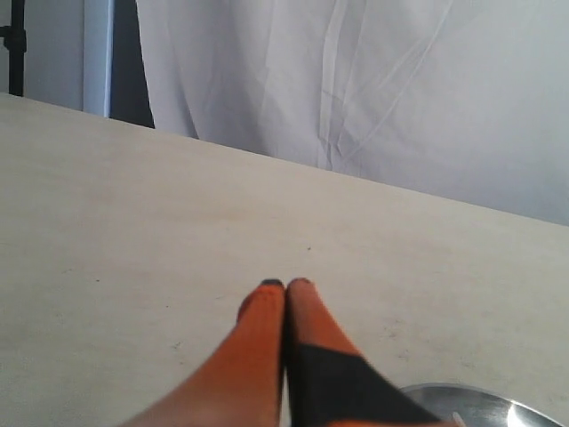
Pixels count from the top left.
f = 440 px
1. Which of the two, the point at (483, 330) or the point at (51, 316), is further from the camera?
The point at (483, 330) lies farther out.
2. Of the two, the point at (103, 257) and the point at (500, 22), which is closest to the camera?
Pretty sure it's the point at (103, 257).
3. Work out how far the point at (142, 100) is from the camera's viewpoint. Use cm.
The depth is 77.5 centimeters.
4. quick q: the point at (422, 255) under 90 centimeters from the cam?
yes
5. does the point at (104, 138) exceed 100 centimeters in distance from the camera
no
